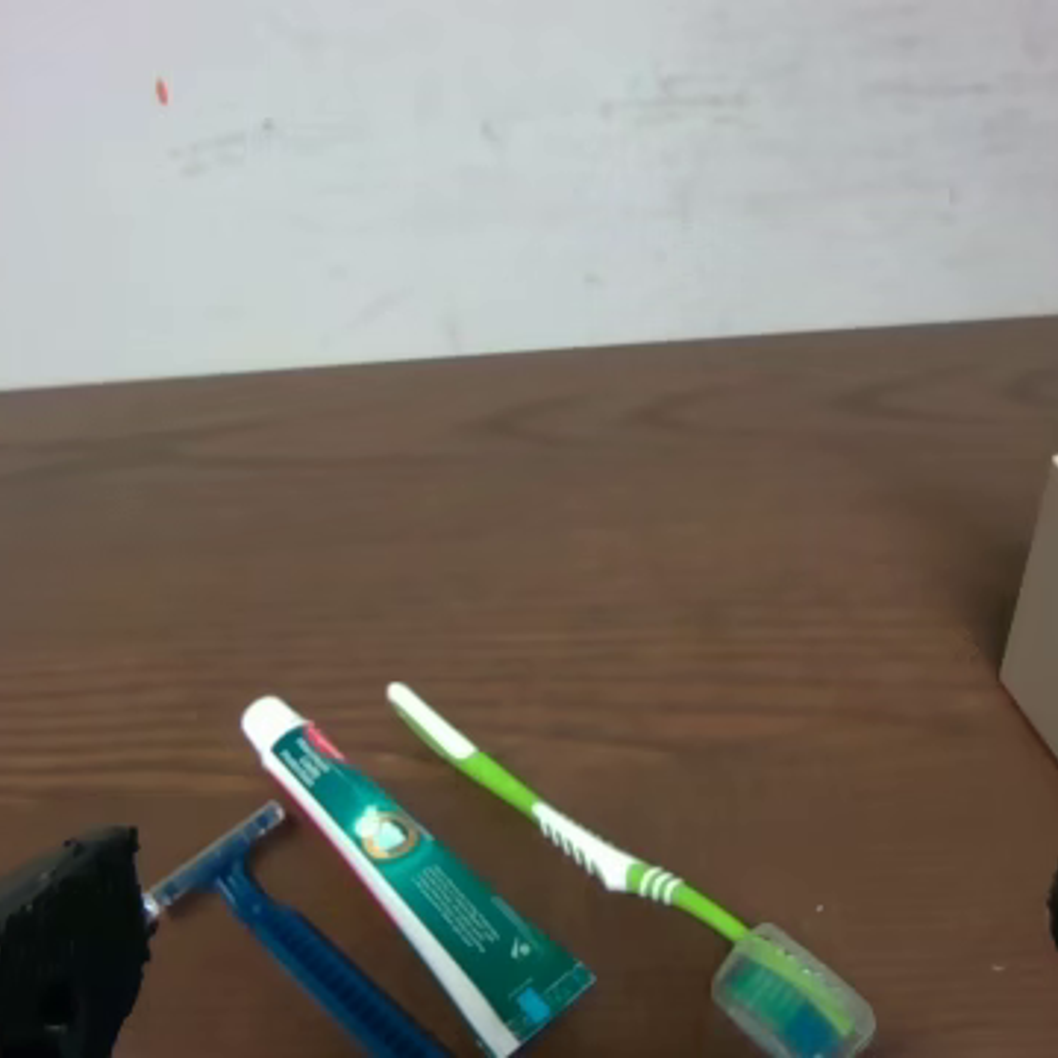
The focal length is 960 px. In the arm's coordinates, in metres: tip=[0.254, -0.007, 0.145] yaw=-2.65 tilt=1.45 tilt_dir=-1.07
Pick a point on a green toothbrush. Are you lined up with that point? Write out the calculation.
Green toothbrush: pixel (792, 1003)
Going straight down, the gripper lands: below the picture
Error right in the picture ≈ 0.050 m
Error up in the picture ≈ 0.072 m
Picture right, in the arm's axes = (cos(yaw), sin(yaw)) = (cos(-2.65), sin(-2.65)) = (-0.882, -0.472)
Picture up, in the arm's axes = (-sin(yaw), cos(yaw)) = (0.472, -0.882)
Move = error right · picture right + error up · picture up = 0.050 · (-0.882, -0.472) + 0.072 · (0.472, -0.882) = (-0.010, -0.087) m
New position = tip + move = (0.254, -0.007) + (-0.010, -0.087) = (0.244, -0.094) m
Distance to move = √((-0.010)² + (-0.087)²) = 0.088 m
Lined up (within 0.02 m)? 0.088 ≥ 0.02, so no
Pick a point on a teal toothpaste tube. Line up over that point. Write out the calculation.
Teal toothpaste tube: pixel (509, 980)
Going straight down, the gripper lands: below the picture
Error right in the picture ≈ -0.022 m
Error up in the picture ≈ 0.083 m
Picture right, in the arm's axes = (cos(yaw), sin(yaw)) = (cos(-2.65), sin(-2.65)) = (-0.882, -0.472)
Picture up, in the arm's axes = (-sin(yaw), cos(yaw)) = (0.472, -0.882)
Move = error right · picture right + error up · picture up = -0.022 · (-0.882, -0.472) + 0.083 · (0.472, -0.882) = (0.059, -0.063) m
New position = tip + move = (0.254, -0.007) + (0.059, -0.063) = (0.313, -0.070) m
Distance to move = √(0.059² + (-0.063)²) = 0.086 m
Lined up already (within 0.02 m)? 0.086 ≥ 0.02, so no
